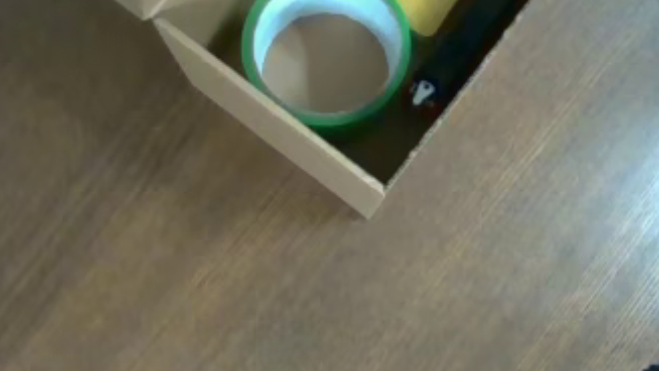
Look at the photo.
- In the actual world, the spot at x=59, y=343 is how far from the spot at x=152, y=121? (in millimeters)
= 138
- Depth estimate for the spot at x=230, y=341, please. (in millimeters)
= 373
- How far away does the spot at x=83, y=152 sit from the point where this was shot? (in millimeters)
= 388
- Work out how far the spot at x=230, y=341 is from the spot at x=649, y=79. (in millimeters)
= 294
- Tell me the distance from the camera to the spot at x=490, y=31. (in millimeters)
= 381
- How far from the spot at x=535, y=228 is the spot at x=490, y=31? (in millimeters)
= 118
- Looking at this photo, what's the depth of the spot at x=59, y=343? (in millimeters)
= 372
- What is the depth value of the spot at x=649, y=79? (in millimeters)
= 395
